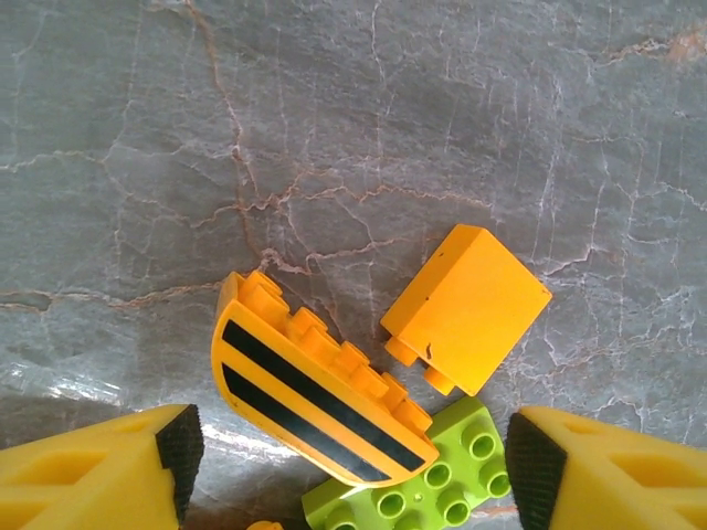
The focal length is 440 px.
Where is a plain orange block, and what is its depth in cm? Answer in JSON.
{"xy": [470, 304], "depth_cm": 11.9}
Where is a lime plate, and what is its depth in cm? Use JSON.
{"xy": [431, 480], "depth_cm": 13.1}
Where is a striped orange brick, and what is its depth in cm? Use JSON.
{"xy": [315, 392], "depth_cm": 9.4}
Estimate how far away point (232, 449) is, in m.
0.125
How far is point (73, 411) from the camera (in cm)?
11.3
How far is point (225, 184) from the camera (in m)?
0.112
